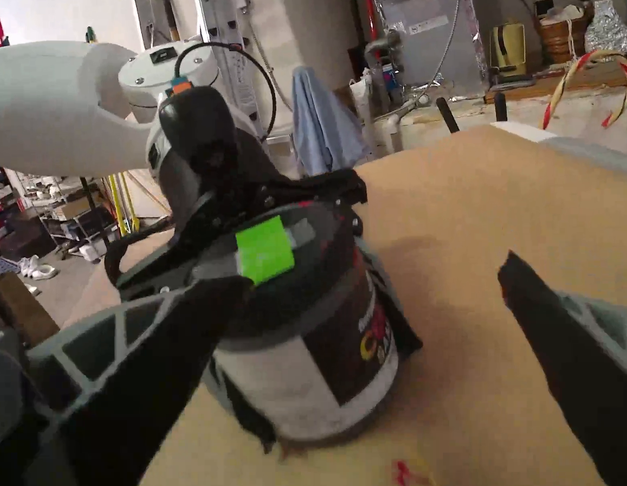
Please determine how far apart the surface at (x=59, y=209) and the surface at (x=593, y=337) are. Reply in plain English. I get 134.3 in.
Please tell me the depth of the surface at (x=251, y=104) as seen from the camera. Reply in plain English. Roughly 52.1 in from the viewpoint.
Quick one: the surface at (x=593, y=337) or the surface at (x=143, y=21), which is farther out from the camera? Reply in plain English. I'd go with the surface at (x=143, y=21).
Could you estimate how far the surface at (x=59, y=209) is from the camera? Reply in plain English. Approximately 113.1 in.
How far apart, point to point, are the surface at (x=143, y=21) and the surface at (x=251, y=104)? Reply in plain English. 21.1 in or so.
How far from the camera would you say the surface at (x=534, y=334) is? Reply in plain English. About 3.5 in.
From where this photo was taken, how far away is the surface at (x=150, y=121)? Reply in plain English. Depth: 11.8 in.
How far away from the viewer does the surface at (x=52, y=140) sit? Reply in plain English. 11.3 in, roughly.
